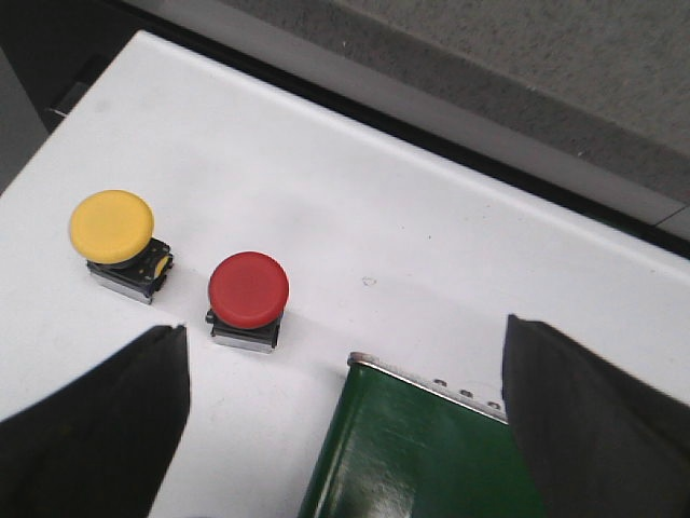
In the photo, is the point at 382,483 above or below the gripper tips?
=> The point at 382,483 appears below the gripper tips in the photo.
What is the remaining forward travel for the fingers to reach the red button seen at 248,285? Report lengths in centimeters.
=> About 13.4 cm along the axis.
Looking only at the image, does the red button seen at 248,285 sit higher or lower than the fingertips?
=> In the image, the red button seen at 248,285 appears higher than the fingertips.
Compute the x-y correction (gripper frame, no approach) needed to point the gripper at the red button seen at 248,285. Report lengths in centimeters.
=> Shift 4.4 cm left and 3.9 cm down.
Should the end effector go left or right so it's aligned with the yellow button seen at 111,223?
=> Left.
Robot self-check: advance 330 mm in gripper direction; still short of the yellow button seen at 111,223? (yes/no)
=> no
